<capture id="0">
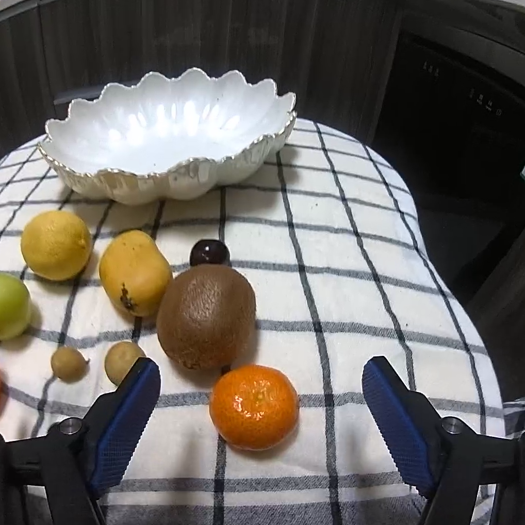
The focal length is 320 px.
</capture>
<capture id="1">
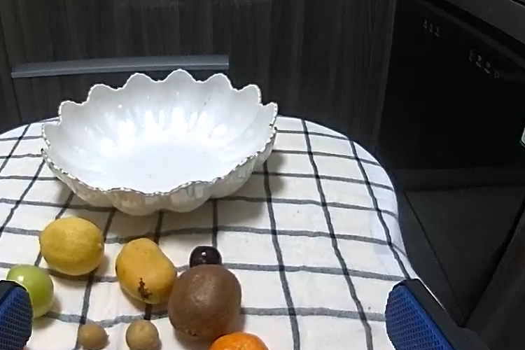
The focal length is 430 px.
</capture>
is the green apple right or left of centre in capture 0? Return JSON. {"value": "left"}
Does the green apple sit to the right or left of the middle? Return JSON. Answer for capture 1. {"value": "left"}
